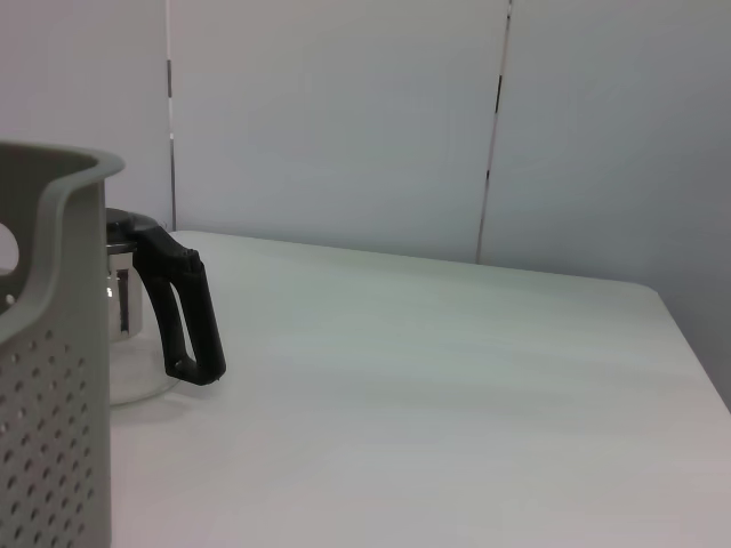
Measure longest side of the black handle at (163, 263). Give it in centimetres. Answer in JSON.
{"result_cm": 11.0}
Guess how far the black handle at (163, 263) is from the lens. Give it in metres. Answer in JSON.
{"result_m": 0.446}
